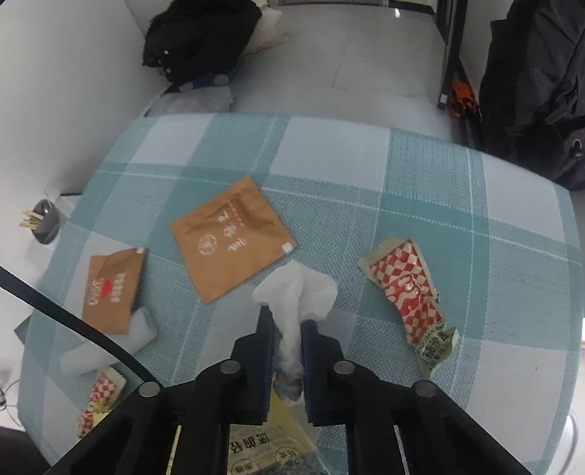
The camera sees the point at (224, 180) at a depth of 7.0 inches.
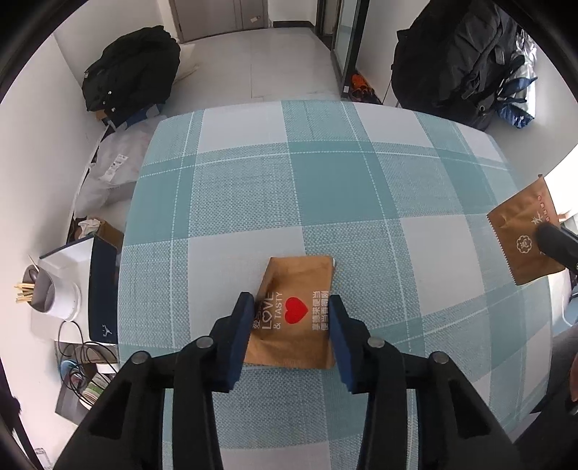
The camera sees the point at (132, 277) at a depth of 5.0 inches.
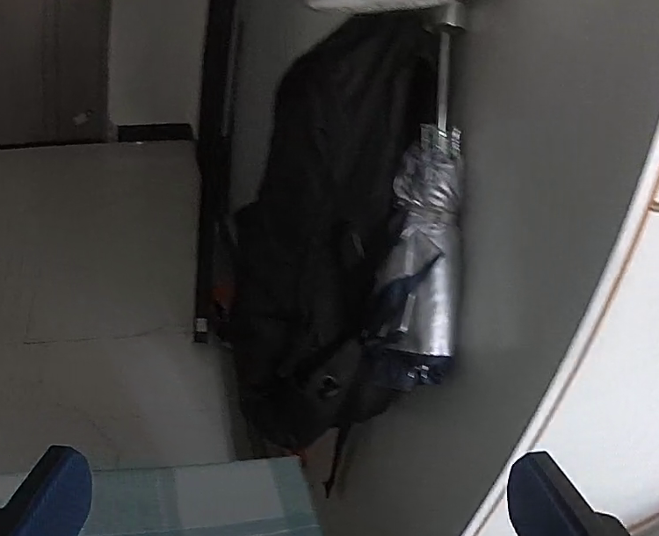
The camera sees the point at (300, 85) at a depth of 19.3 inches.
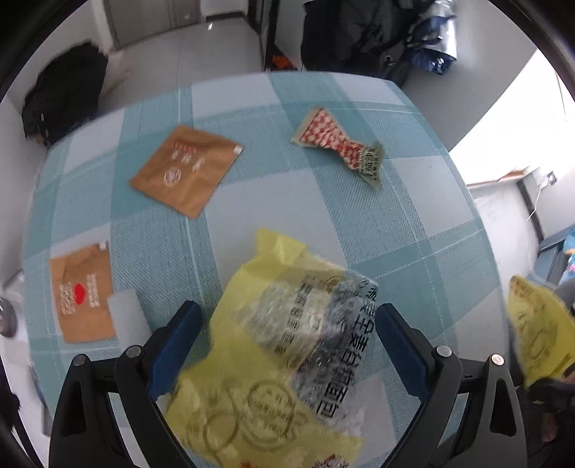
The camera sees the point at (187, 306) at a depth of 3.8 inches.
